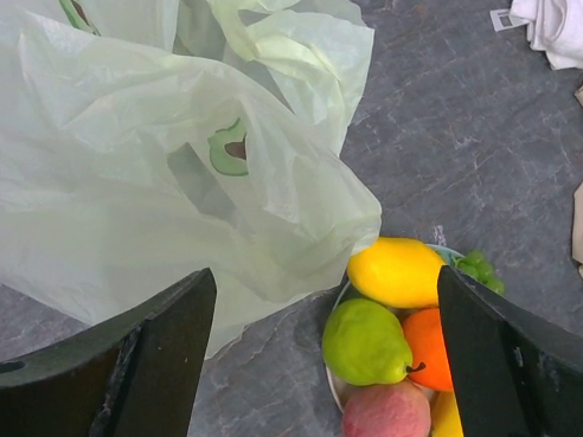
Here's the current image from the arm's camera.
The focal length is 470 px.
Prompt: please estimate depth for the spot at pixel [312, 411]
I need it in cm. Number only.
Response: 43.5

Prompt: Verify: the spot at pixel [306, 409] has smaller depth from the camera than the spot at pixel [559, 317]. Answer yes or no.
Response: yes

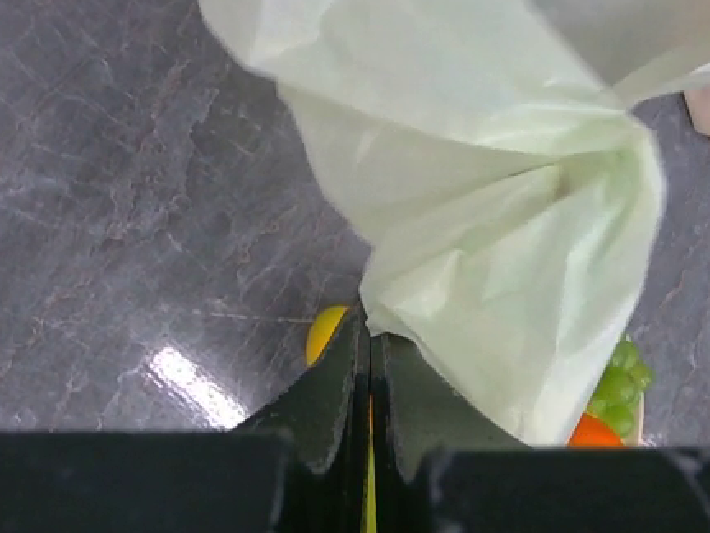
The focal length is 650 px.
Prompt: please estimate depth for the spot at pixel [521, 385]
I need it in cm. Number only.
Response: 11.9

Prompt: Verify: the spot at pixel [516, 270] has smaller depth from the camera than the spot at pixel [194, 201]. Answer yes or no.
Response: yes

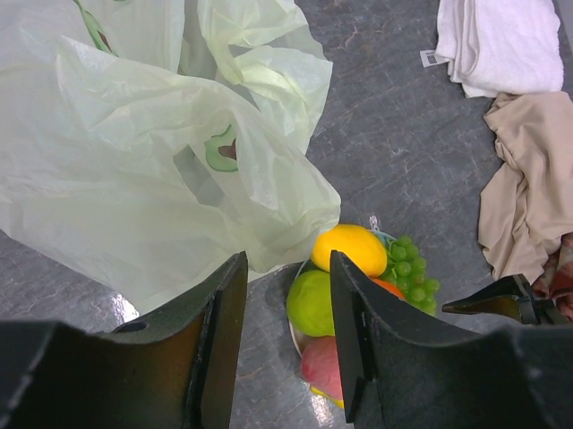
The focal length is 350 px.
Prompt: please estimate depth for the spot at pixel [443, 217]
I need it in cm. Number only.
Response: 53.7

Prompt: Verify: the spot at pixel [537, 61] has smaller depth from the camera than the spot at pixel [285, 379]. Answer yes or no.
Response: no

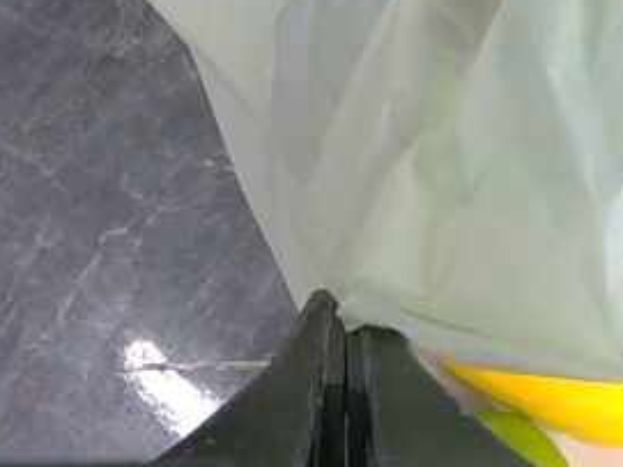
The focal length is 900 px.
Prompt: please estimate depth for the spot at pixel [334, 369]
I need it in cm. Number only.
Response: 11.1

